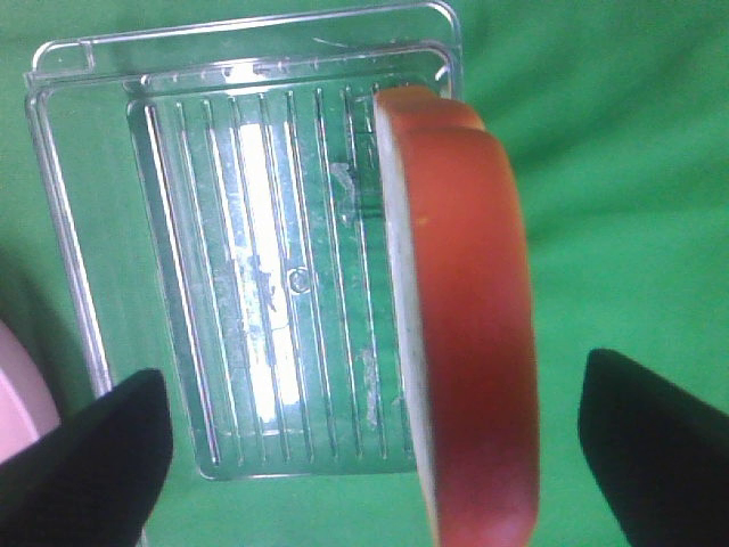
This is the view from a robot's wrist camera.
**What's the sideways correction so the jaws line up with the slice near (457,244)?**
Right by 1.4cm

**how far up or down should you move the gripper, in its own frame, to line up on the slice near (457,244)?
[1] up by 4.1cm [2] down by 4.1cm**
[1] up by 4.1cm

